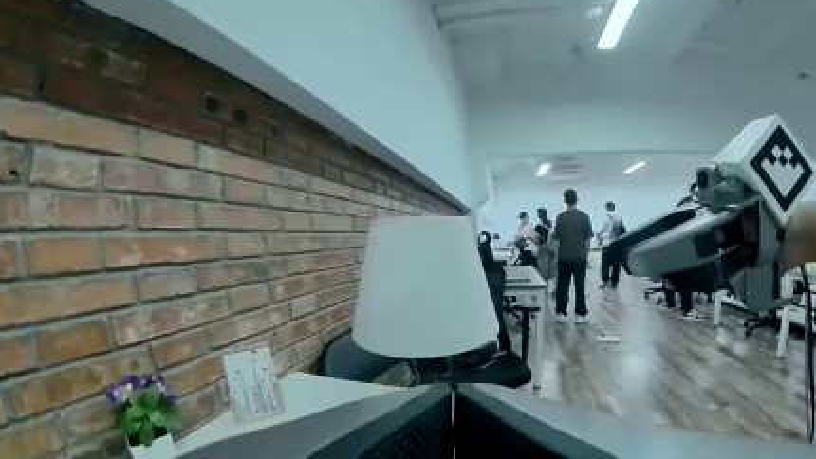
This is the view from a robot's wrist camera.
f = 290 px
How much is the width of the shade located at (426,298) (cm)? Leave out the unit. -> 16.6
From the camera, how far is the shade located at (426,298) (cm)? Leave out the unit. -> 33.7
